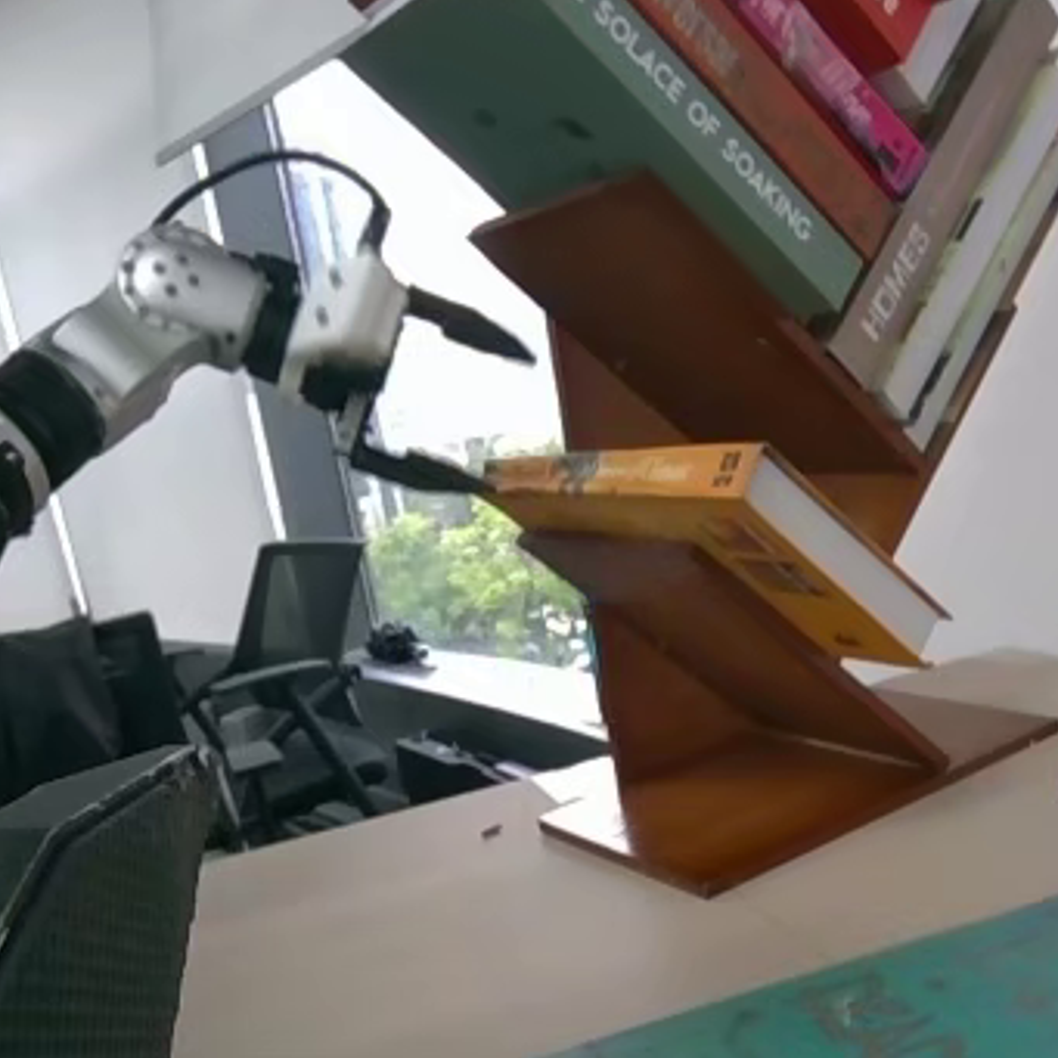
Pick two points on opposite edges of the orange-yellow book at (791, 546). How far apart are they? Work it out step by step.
Physical size ~ 18.8 cm
Opposite edges: (570, 456), (940, 608)
Size in the image = sqrt((940 - 570)**2 + (608 - 456)**2) = 400 px
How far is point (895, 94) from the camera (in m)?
0.574
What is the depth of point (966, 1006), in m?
0.424
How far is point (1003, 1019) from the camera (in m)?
0.414
